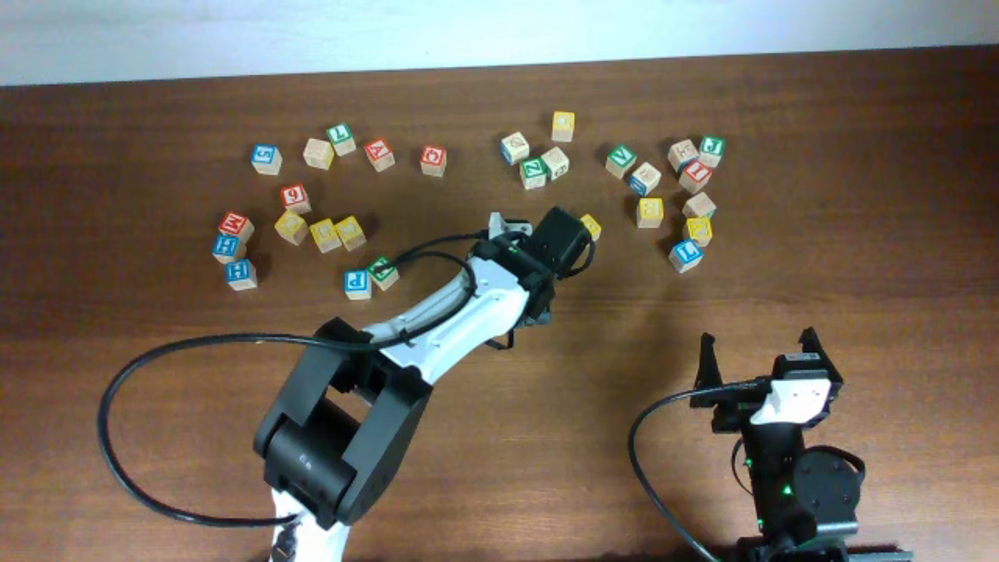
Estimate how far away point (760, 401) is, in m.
0.70
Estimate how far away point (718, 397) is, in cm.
71.8
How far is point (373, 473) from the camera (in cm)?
48.3
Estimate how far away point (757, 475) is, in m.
0.70
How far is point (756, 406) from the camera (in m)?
0.70
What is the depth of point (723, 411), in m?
0.71
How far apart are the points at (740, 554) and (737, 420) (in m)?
0.13
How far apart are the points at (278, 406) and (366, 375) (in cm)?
6.4
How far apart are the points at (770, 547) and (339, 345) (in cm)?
44.0
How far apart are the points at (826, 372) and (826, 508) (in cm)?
17.0
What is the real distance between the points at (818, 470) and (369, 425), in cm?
38.5
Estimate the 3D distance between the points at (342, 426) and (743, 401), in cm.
40.2
